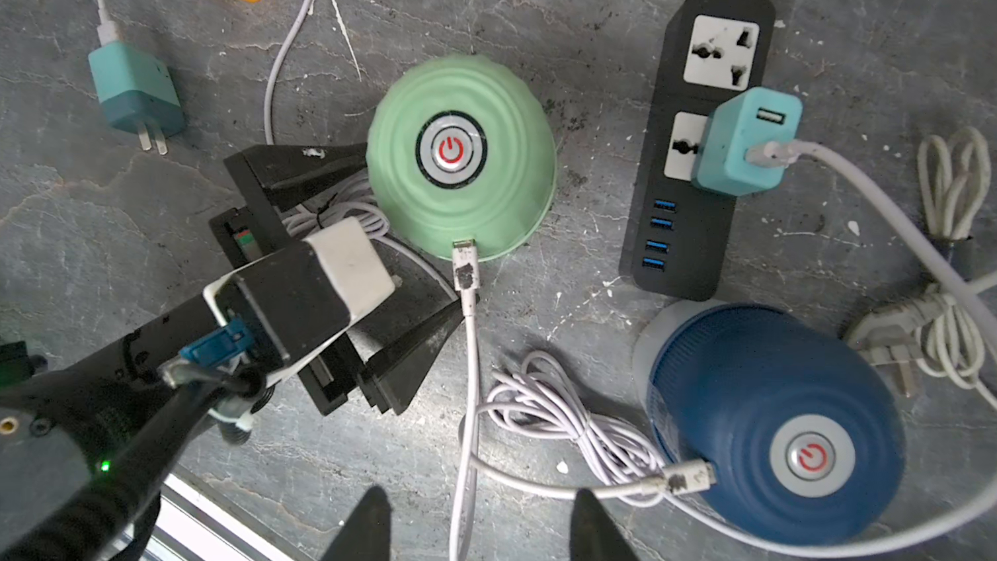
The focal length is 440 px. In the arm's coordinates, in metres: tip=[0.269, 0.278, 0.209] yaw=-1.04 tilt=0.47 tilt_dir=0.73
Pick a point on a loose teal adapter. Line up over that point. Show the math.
Loose teal adapter: at (133, 94)
Going straight down, the gripper lands at: (518, 335)
Gap right in the picture ≈ -0.236 m
Gap up in the picture ≈ 0.142 m
Picture right, in the arm's axes = (cos(yaw), sin(yaw)) = (cos(-1.04), sin(-1.04)) = (0.506, -0.862)
Picture up, in the arm's axes = (-sin(yaw), cos(yaw)) = (0.862, 0.506)
Move = gap right · picture right + gap up · picture up = -0.236 · (0.506, -0.862) + 0.142 · (0.862, 0.506) = (0.003, 0.275) m
New position = tip + move = (0.269, 0.278) + (0.003, 0.275) = (0.272, 0.553) m
Length of the move = √(0.003² + 0.275²) = 0.275 m
Already lined up (within 0.02 m)? 0.275 ≥ 0.02, so no
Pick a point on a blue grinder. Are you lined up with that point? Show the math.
Blue grinder: at (766, 405)
Going straight down, the gripper lands at: (518, 335)
Gap right in the picture ≈ 0.099 m
Gap up in the picture ≈ -0.004 m
Picture right, in the arm's axes = (cos(yaw), sin(yaw)) = (cos(-1.04), sin(-1.04)) = (0.506, -0.862)
Picture up, in the arm's axes = (-sin(yaw), cos(yaw)) = (0.862, 0.506)
Move = gap right · picture right + gap up · picture up = 0.099 · (0.506, -0.862) + (-0.004) · (0.862, 0.506) = (0.047, -0.087) m
New position = tip + move = (0.269, 0.278) + (0.047, -0.087) = (0.316, 0.191) m
Length of the move = √(0.047² + (-0.087)²) = 0.099 m
Lined up (within 0.02 m)? 0.099 ≥ 0.02, so no
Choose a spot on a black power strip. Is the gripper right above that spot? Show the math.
Black power strip: at (698, 255)
Going straight down, the gripper lands at: (518, 335)
Gap right in the picture ≈ 0.102 m
Gap up in the picture ≈ 0.050 m
Picture right, in the arm's axes = (cos(yaw), sin(yaw)) = (cos(-1.04), sin(-1.04)) = (0.506, -0.862)
Picture up, in the arm's axes = (-sin(yaw), cos(yaw)) = (0.862, 0.506)
Move = gap right · picture right + gap up · picture up = 0.102 · (0.506, -0.862) + 0.050 · (0.862, 0.506) = (0.095, -0.063) m
New position = tip + move = (0.269, 0.278) + (0.095, -0.063) = (0.364, 0.215) m
Length of the move = √(0.095² + (-0.063)²) = 0.114 m
Lined up (within 0.02 m)? 0.114 ≥ 0.02, so no
